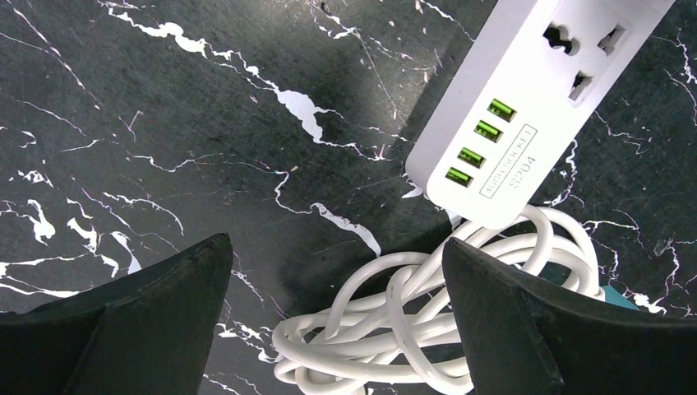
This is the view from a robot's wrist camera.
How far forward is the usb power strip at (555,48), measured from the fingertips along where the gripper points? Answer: Around 0.048 m to go.
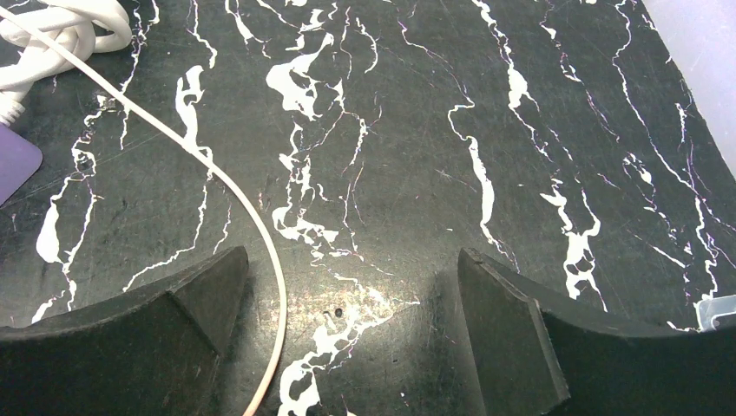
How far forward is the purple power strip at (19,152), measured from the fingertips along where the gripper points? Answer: Around 0.041 m to go.
